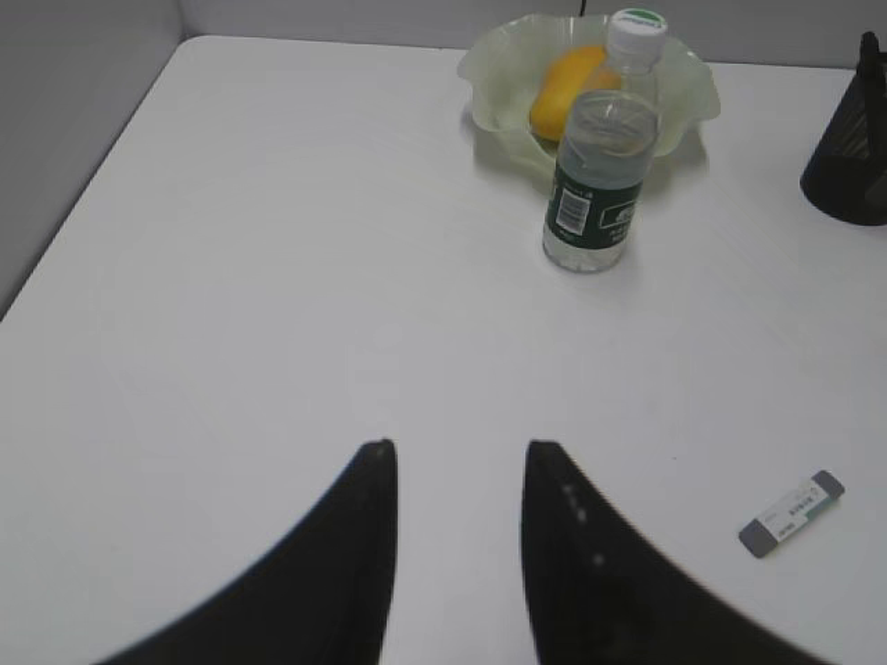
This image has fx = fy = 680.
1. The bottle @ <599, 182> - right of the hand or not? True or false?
True.
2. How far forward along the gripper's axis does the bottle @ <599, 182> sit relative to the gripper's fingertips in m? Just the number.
0.327
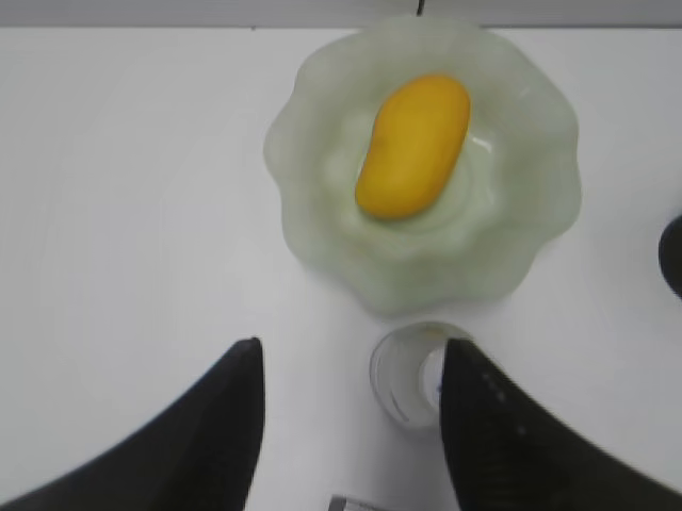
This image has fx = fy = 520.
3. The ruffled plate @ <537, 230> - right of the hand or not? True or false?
True.
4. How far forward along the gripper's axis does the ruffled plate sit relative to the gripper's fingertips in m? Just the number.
0.215
